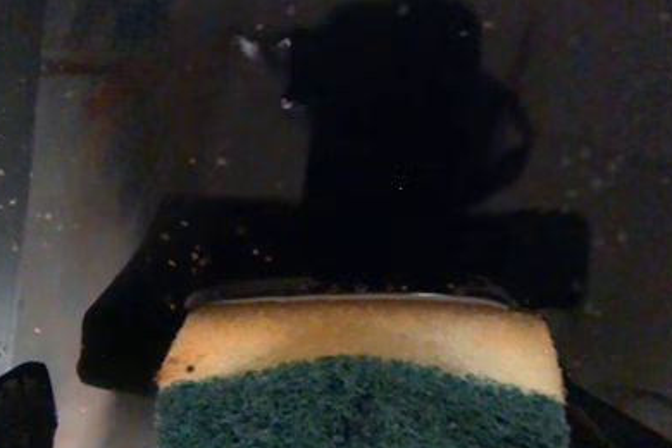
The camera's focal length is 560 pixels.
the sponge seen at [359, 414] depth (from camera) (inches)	3.2
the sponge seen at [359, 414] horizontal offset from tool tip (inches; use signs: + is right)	+0.5
